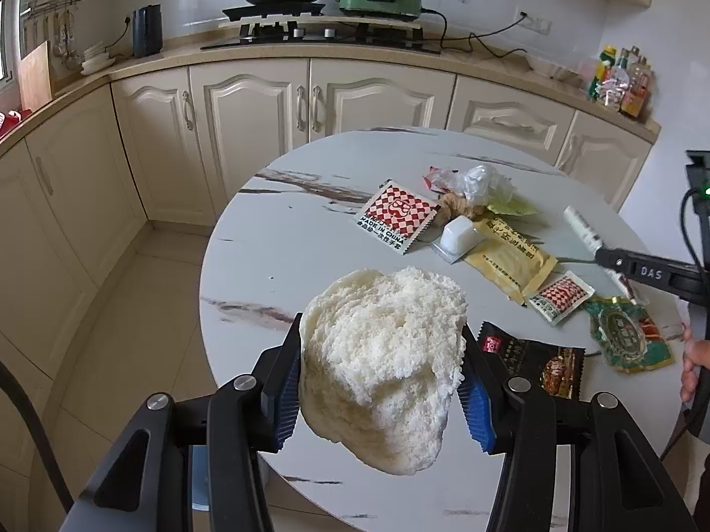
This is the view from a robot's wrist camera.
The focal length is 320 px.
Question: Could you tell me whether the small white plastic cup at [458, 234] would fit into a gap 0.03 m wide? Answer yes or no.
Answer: No.

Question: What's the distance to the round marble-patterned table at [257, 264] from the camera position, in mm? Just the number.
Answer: 323

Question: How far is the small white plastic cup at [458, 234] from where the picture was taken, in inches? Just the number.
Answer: 14.1

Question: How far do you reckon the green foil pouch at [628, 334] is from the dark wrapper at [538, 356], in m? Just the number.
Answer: 0.154

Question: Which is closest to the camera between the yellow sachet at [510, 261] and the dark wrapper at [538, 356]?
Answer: dark wrapper

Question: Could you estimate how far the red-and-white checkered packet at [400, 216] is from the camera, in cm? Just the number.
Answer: 38.7

